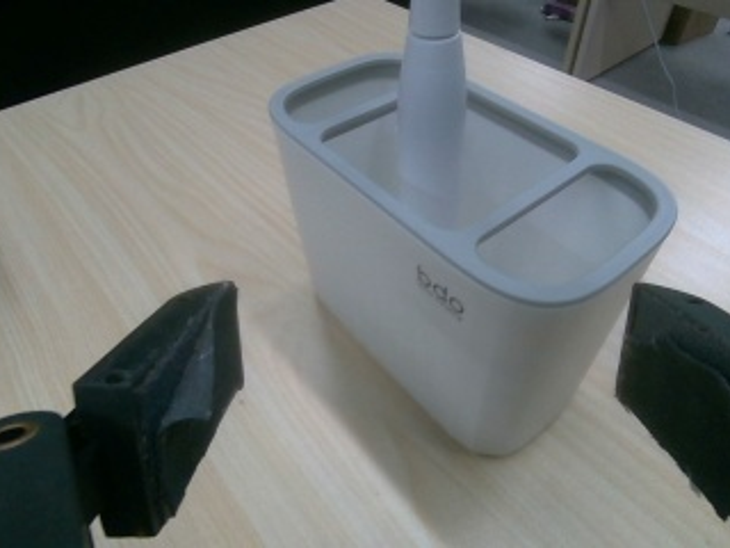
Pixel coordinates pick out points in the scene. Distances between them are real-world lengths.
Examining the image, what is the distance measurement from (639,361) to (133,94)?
1.486 feet

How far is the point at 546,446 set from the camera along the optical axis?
0.705 feet

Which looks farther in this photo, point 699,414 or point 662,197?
point 662,197

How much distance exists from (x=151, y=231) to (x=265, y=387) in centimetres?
13.9

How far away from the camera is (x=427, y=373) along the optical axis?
0.196 m

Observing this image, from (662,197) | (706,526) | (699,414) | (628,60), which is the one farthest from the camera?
(628,60)

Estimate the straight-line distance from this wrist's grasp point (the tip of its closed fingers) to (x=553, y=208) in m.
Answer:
0.073

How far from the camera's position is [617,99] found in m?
0.397

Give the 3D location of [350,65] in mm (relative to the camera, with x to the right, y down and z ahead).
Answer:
(-6, -90, 214)

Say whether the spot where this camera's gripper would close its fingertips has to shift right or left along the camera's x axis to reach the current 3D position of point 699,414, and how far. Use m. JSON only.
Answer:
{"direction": "right", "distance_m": 0.039}

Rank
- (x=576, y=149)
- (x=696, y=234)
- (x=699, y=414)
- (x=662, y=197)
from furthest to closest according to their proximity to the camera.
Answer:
(x=696, y=234)
(x=576, y=149)
(x=662, y=197)
(x=699, y=414)

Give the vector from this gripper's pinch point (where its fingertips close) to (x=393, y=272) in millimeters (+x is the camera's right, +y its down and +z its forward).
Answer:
(-3, -7, 58)

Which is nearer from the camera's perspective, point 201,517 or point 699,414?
point 699,414

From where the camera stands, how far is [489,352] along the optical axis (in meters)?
0.149

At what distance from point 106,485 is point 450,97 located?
13.6cm

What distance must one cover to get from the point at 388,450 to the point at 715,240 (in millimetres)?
235

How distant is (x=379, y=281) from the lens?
0.607 ft

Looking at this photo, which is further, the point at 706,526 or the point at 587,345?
the point at 706,526

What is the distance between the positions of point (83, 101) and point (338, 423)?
36.8 cm

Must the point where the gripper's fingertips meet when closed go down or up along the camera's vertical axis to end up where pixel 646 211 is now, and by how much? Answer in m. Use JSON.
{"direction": "up", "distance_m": 0.027}

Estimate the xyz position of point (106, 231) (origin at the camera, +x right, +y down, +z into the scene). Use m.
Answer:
(-0.162, -0.026, 0.317)

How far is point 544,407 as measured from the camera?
0.617 feet

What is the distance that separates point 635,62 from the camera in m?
1.681

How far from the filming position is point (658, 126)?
0.370m

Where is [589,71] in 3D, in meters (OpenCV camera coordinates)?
(0.731, -0.656, 1.575)

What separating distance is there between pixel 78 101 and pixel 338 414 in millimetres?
367

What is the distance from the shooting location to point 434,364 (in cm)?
18.6
